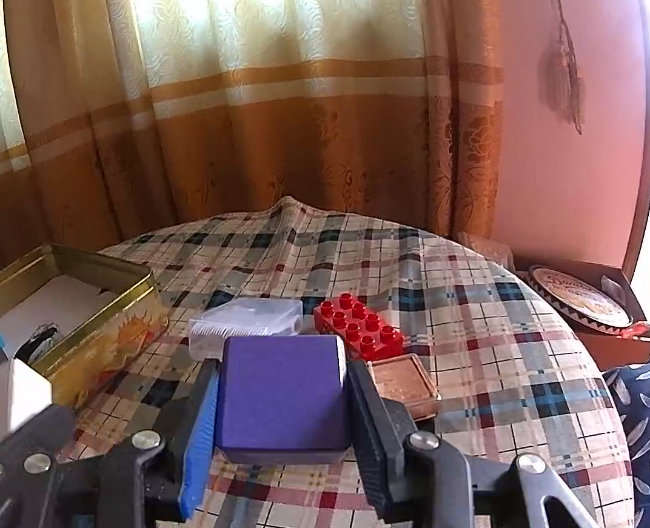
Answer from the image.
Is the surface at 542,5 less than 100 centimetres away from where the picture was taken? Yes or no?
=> yes
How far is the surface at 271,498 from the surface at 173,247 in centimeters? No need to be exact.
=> 32 centimetres
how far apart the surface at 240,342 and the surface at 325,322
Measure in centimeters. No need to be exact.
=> 15 centimetres
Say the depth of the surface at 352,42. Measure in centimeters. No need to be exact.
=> 58 centimetres
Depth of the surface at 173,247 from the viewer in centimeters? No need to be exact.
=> 40 centimetres
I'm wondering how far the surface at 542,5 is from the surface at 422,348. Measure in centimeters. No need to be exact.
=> 75 centimetres
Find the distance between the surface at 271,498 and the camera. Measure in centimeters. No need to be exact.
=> 15 centimetres
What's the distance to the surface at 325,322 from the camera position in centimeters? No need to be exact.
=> 25 centimetres
